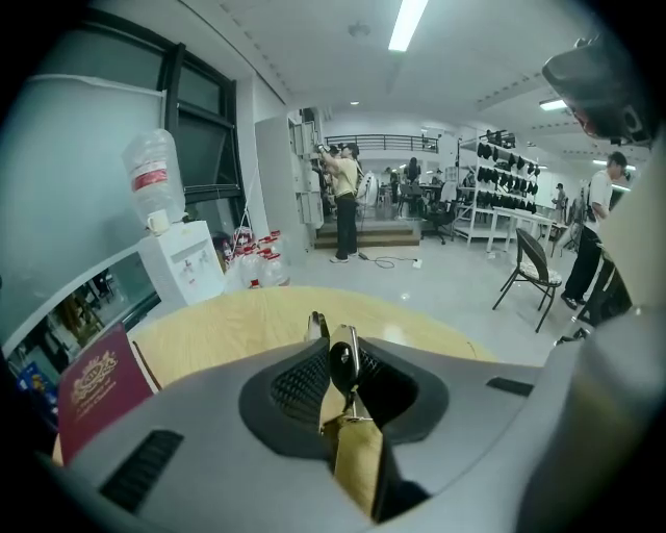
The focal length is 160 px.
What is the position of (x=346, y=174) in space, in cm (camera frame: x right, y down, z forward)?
(12.7, -101.2, 164.4)

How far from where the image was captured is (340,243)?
2014 millimetres

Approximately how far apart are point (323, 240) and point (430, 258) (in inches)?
65.13

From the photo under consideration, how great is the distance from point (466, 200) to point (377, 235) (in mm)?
2022

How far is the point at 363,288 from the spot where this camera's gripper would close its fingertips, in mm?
1428

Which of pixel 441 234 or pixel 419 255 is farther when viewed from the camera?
pixel 441 234

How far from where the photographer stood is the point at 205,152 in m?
1.170

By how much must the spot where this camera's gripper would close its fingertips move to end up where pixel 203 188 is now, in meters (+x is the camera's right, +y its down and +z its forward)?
(-1.215, -0.737, 1.003)

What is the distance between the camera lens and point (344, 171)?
1.628 metres

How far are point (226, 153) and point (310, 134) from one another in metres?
1.042

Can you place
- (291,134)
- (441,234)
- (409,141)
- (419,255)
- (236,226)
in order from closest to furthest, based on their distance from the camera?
(291,134)
(236,226)
(419,255)
(441,234)
(409,141)

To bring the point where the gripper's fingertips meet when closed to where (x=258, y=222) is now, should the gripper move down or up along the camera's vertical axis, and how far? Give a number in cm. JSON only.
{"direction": "up", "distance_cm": 56.5}

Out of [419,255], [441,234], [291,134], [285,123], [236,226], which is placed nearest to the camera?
[285,123]

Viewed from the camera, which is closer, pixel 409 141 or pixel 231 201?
pixel 231 201

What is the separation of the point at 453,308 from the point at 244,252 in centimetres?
192.3

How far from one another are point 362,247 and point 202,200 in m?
2.131

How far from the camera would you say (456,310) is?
3.622 feet

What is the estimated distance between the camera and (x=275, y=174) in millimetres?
1589

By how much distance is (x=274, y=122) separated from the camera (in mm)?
1332

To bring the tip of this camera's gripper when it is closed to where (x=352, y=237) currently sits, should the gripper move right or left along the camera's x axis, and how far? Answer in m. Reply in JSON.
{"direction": "right", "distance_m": 0.225}

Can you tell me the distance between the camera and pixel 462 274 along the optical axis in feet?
5.111

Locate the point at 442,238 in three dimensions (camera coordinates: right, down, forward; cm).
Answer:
(187.8, -42.3, 240.6)

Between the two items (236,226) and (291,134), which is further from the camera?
(236,226)

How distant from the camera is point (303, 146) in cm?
165.5

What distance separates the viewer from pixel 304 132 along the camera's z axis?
5.178ft

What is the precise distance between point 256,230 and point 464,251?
3.093 m

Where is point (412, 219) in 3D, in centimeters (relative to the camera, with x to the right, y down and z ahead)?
(159.7, -90.7, 297.4)
